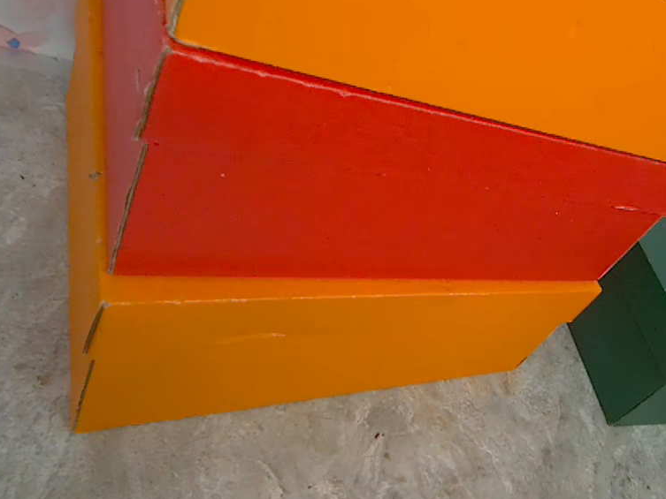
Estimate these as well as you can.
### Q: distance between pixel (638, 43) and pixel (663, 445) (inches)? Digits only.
17

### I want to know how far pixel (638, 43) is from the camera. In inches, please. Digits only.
9

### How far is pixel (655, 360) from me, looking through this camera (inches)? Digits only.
18

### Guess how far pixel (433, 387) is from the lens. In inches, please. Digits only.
18

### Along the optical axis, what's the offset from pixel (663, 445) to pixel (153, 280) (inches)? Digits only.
-9

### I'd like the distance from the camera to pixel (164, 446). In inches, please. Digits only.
15

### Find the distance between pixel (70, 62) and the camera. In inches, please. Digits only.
21

